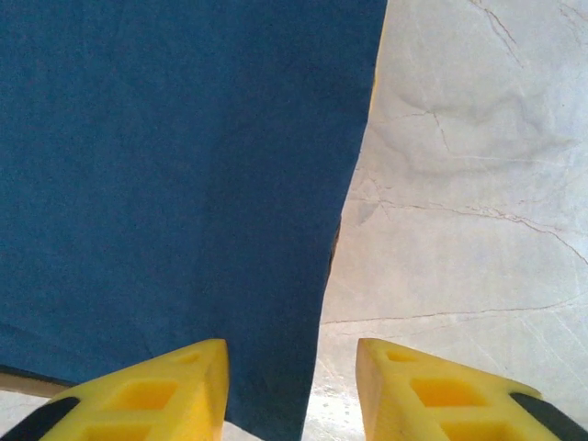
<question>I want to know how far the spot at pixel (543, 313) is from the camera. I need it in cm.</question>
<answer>15.2</answer>
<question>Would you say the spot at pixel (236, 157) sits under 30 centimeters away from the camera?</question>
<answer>Yes.</answer>
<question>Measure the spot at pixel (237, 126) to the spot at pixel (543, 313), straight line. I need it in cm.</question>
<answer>14.8</answer>
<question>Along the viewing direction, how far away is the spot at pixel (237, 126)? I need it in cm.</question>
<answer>10.9</answer>
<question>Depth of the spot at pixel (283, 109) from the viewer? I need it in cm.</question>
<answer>10.5</answer>
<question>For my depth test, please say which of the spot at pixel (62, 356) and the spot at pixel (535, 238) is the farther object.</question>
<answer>spot at pixel (535, 238)</answer>
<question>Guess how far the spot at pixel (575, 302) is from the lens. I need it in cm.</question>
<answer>15.1</answer>
